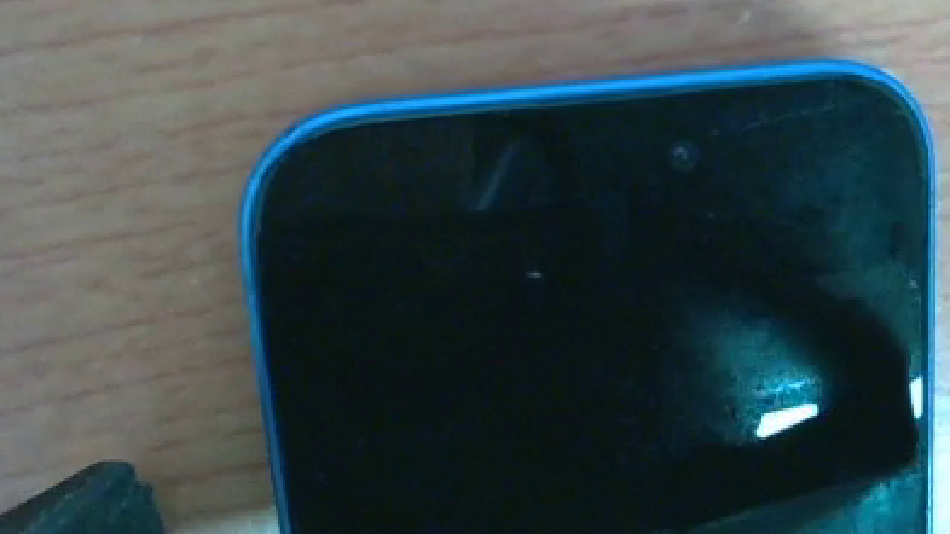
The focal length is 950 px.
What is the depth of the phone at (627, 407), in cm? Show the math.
Real size ≈ 7.2 cm
Opposite edges: (262, 407), (934, 407)
Size in the image = 934 - 262 = 672 px
Depth = focal length × real size / size in the image = 950 × 7.2 / 672 = 10.2 cm
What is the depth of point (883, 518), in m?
0.11
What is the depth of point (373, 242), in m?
0.09
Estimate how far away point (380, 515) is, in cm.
9.3
